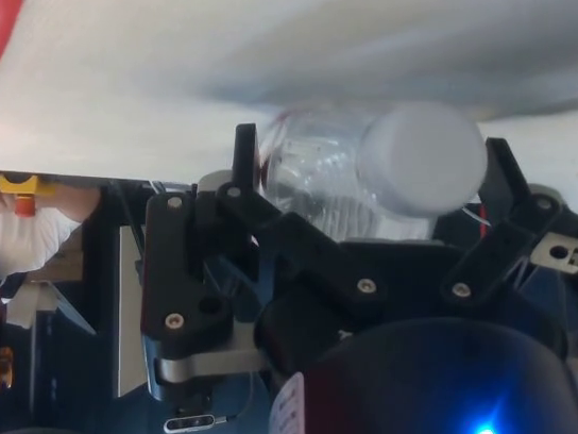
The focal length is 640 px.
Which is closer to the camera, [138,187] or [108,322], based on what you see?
[138,187]

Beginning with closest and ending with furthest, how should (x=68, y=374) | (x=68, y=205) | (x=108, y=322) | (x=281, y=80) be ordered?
(x=281, y=80), (x=68, y=205), (x=108, y=322), (x=68, y=374)

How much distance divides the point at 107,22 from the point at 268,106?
100 millimetres

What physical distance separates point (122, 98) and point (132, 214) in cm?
87.5

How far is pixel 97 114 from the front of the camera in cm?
27.7

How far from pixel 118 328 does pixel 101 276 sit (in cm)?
214.7

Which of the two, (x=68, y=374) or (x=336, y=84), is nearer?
(x=336, y=84)

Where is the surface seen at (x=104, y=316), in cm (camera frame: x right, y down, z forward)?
(-97.9, 52.9, 344.6)

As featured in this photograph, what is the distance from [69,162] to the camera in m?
0.501

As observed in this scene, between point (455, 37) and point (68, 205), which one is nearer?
point (455, 37)

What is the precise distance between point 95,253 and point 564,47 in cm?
349.7

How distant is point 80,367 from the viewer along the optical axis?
11.902 ft

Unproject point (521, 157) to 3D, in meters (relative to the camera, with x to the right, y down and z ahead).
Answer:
(0.133, -0.034, 0.371)

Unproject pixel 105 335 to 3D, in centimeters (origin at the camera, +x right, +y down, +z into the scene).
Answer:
(-94.4, 61.1, 334.4)

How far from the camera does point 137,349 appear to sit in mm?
1442

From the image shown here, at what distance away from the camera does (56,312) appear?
373.8 centimetres

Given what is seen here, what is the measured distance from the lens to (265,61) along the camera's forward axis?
180 mm

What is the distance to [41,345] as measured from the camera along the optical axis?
12.415 ft

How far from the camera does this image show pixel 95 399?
11.396ft

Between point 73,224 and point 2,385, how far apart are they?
1573 millimetres

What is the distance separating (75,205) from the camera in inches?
70.72

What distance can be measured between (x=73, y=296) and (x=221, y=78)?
3.520m

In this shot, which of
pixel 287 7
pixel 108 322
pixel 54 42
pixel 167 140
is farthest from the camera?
pixel 108 322
